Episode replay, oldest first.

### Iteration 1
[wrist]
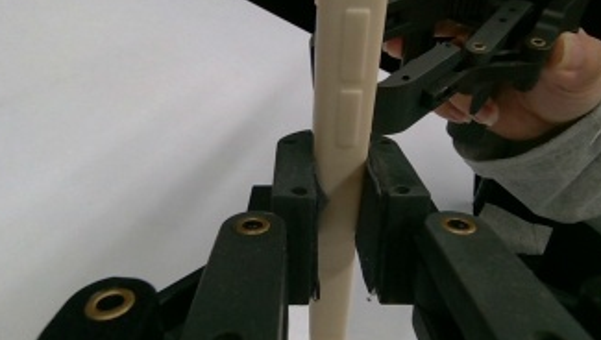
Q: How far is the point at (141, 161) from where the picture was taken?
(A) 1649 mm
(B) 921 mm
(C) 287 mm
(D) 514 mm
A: C

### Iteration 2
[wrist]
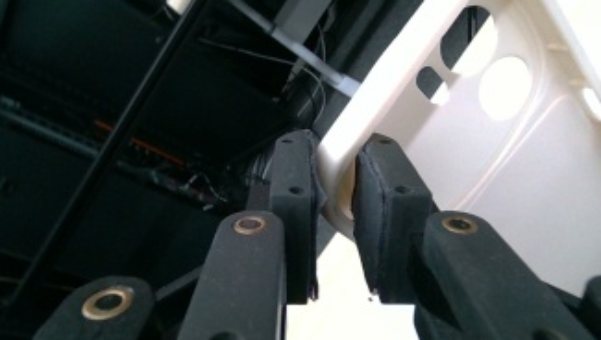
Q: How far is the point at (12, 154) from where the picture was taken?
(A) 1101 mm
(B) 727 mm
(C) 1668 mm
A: A
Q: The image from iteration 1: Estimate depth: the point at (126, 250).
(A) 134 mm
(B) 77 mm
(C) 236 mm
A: C
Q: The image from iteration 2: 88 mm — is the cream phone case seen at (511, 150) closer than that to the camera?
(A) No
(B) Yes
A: A
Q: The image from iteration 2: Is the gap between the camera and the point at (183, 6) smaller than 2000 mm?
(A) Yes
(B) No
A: A
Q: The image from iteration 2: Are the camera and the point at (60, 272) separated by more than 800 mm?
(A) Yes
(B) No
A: A
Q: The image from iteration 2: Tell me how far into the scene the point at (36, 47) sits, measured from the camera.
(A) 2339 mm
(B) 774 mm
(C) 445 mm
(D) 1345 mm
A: D
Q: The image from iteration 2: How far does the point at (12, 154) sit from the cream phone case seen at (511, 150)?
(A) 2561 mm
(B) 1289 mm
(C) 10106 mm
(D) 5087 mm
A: B
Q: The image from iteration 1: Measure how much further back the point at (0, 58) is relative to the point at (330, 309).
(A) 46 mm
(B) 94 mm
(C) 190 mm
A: C
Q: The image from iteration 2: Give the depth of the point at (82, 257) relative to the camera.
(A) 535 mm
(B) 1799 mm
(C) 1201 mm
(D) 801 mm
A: C
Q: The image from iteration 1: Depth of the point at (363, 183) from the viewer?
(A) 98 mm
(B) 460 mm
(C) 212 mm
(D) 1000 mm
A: A
